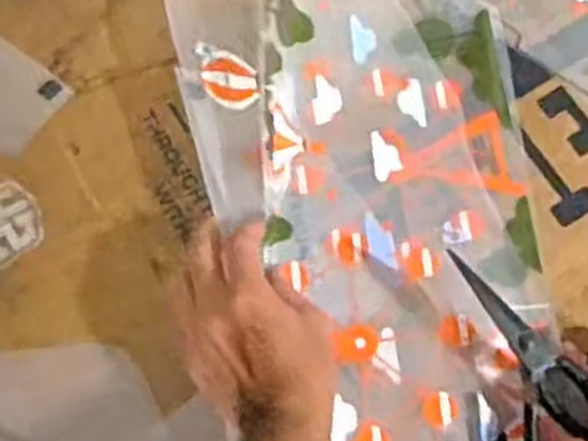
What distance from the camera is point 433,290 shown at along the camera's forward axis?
65.9cm

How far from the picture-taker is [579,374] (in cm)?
60.1

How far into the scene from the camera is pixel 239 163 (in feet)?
2.210

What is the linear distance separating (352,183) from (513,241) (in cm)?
11.8

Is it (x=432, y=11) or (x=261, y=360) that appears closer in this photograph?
(x=261, y=360)

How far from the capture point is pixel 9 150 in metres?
0.708

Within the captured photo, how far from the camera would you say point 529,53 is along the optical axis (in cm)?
71.2

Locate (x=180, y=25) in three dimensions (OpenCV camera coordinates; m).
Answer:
(-0.079, -0.136, 0.696)

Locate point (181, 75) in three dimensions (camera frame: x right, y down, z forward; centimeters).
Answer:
(-7.6, -9.9, 67.9)

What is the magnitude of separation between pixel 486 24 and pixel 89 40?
0.291 meters

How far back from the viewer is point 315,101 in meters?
0.706

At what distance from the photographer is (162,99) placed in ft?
2.342

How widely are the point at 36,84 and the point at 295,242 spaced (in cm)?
22.3

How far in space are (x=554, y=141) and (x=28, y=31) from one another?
1.285 ft

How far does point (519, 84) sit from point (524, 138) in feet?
0.136

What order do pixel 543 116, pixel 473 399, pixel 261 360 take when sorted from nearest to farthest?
1. pixel 261 360
2. pixel 473 399
3. pixel 543 116

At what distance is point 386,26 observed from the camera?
72.1cm

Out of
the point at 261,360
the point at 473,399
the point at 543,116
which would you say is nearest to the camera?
the point at 261,360

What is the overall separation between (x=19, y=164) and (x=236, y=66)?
0.549 feet

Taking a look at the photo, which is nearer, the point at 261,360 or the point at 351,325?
the point at 261,360

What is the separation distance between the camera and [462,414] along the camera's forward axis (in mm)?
630

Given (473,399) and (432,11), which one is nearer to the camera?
(473,399)

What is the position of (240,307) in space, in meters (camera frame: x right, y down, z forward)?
(-0.031, 0.051, 0.575)
